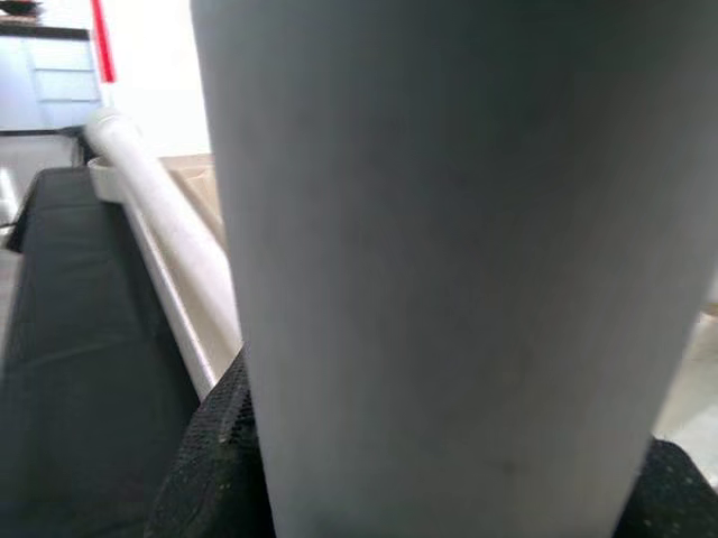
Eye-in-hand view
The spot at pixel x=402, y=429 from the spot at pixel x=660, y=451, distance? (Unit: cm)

Around 4.2 cm.

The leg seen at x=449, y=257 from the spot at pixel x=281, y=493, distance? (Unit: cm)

Around 4.0 cm.

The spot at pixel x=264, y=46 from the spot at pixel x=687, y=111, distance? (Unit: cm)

Around 4.4 cm.

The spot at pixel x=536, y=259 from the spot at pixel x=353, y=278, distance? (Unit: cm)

Around 2.0 cm.

